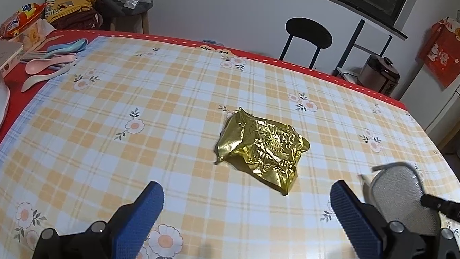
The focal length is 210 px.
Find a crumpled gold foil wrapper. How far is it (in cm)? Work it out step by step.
Location: (263, 147)
Edge pixels: (222, 130), (297, 165)
Apparent span = sqrt((297 - 222)**2 + (165 - 130)**2) = 83 px
Physical span ~ 12.5 cm
Depth = focal length * physical span / apparent span = 210 * 12.5 / 83 = 31.6 cm
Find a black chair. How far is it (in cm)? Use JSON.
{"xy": [307, 35], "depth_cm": 95.6}
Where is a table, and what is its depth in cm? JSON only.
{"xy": [78, 125], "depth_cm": 25.5}
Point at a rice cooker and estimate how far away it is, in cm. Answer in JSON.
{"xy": [382, 72], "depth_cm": 112.6}
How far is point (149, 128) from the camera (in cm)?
29.5
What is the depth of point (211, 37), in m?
1.216
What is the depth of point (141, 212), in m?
0.081
